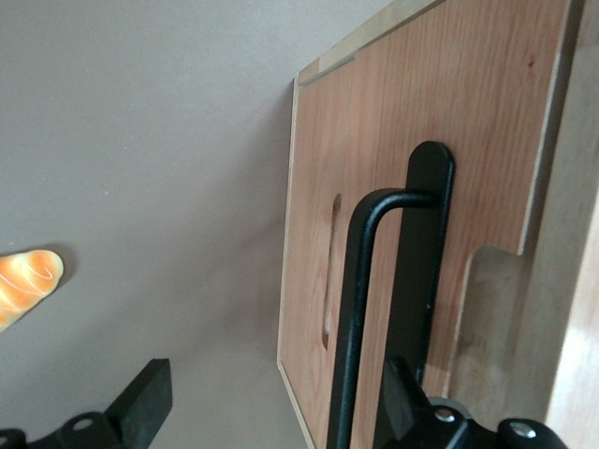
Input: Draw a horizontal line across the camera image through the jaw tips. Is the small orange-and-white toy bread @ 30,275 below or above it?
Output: above
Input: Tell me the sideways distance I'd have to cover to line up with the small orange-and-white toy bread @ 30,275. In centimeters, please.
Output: left: 22.8 centimeters
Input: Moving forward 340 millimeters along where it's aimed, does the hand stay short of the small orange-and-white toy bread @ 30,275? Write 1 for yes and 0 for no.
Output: 0
